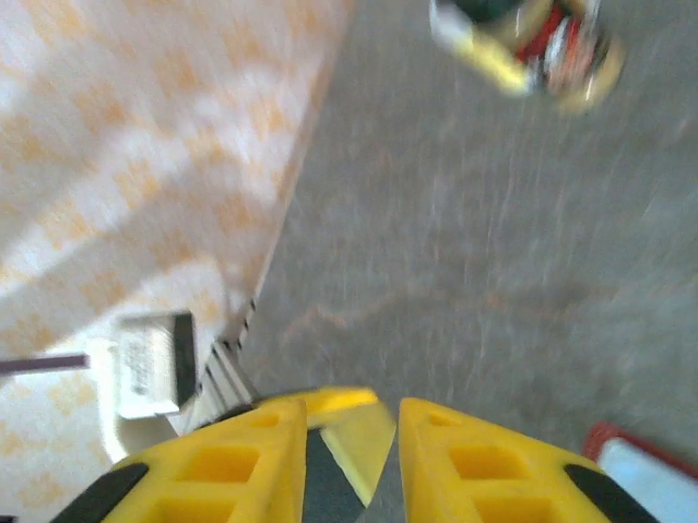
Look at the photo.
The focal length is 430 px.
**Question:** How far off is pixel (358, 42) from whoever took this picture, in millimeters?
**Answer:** 479 mm.

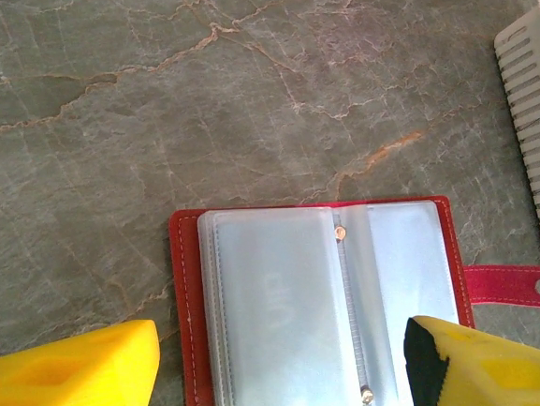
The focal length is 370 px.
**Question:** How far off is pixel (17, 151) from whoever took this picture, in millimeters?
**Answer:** 127 mm.

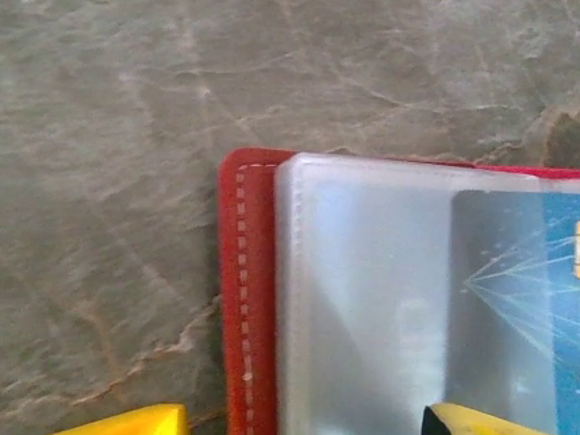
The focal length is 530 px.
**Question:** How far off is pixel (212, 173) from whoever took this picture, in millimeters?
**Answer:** 101 mm.

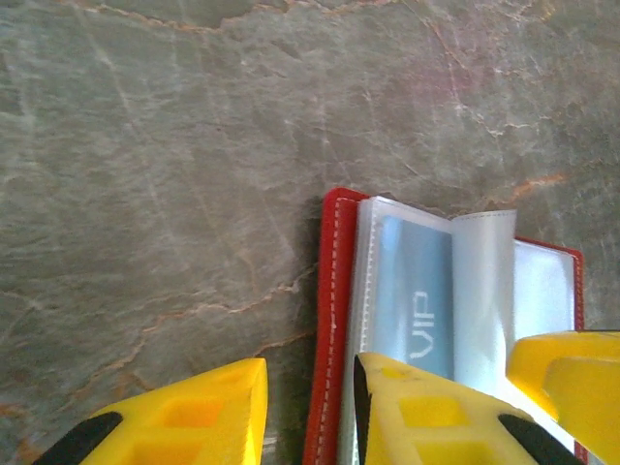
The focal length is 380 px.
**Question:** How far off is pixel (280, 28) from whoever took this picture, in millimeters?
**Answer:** 117 mm.

